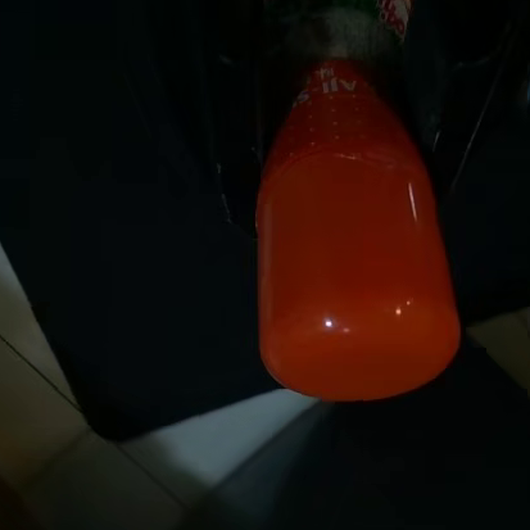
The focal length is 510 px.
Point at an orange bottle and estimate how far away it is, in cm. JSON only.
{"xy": [359, 317], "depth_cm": 6.1}
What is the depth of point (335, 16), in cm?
7.8
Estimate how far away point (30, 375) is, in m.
0.763
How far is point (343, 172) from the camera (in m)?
0.065
